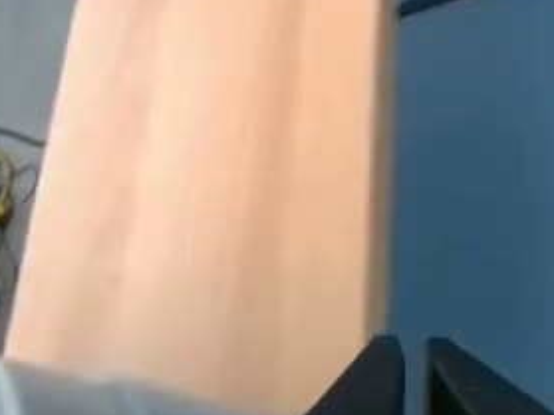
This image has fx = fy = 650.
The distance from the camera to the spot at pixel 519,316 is 11.8 inches.
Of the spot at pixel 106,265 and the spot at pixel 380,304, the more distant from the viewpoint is the spot at pixel 106,265.
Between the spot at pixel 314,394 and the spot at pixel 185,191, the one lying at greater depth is the spot at pixel 185,191.
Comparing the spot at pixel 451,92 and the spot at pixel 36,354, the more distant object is the spot at pixel 451,92.
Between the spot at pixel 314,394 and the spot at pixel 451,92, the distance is 9.3 inches.
